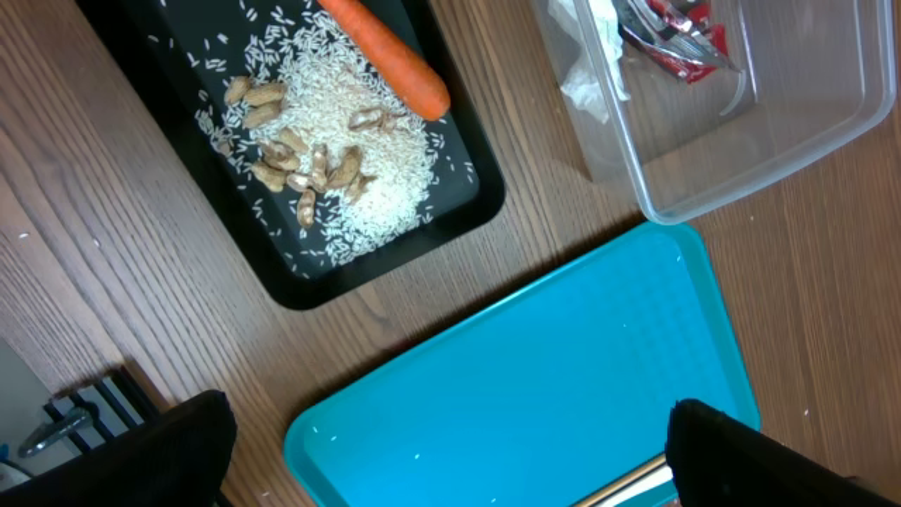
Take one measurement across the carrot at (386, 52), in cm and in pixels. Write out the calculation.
Real span: about 2.4 cm
Edge pixels: (373, 64), (401, 41)
Span in the image = sqrt((401 - 373)^2 + (64 - 41)^2) = 36 px
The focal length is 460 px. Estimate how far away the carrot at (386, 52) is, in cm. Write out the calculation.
Depth = focal length * real span / span in the image = 460 * 2.4 / 36 = 30.7 cm
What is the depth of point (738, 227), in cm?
41.8
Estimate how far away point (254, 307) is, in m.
0.361
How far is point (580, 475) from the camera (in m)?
0.468
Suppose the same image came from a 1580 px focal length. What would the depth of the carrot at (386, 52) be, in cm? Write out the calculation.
Depth = focal length * real span / span in the image = 1580 * 2.4 / 36 = 105.3 cm
